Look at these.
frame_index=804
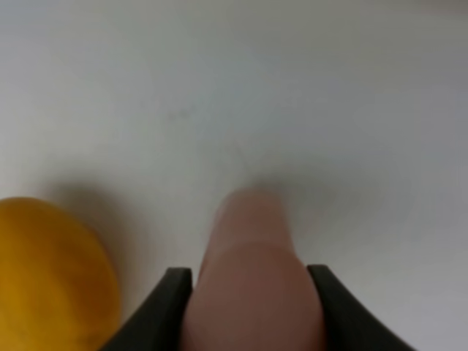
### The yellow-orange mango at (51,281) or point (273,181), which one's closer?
The yellow-orange mango at (51,281) is nearer the lens.

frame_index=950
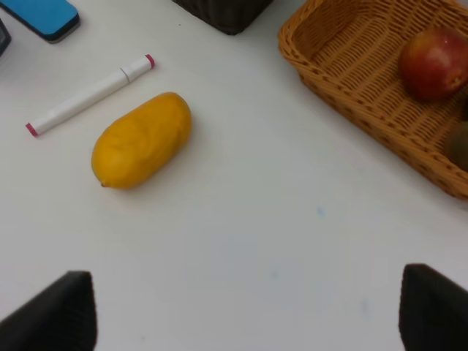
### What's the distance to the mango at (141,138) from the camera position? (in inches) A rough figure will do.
That's 16 inches.

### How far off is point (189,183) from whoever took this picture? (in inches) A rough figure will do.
The camera is 18 inches from point (189,183).

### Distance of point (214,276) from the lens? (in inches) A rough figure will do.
17 inches or so.

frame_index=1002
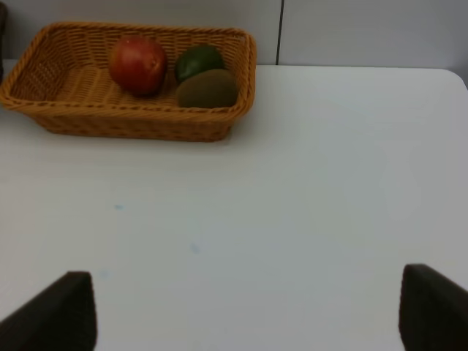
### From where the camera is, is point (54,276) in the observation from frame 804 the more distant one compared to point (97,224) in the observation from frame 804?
nope

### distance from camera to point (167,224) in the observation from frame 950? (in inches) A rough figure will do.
Its depth is about 17 inches.

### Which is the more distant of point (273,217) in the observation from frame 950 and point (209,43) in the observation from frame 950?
Looks like point (209,43) in the observation from frame 950.

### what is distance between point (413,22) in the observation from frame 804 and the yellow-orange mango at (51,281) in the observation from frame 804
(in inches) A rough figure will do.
Around 7 inches, point to point.

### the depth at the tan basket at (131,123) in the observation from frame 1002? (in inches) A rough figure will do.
It's roughly 21 inches from the lens.

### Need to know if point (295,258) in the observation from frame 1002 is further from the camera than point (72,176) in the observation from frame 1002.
nope

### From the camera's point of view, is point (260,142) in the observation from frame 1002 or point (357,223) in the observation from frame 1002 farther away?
Farther: point (260,142) in the observation from frame 1002

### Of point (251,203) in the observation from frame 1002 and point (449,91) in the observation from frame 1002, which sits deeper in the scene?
Point (449,91) in the observation from frame 1002 sits farther back.

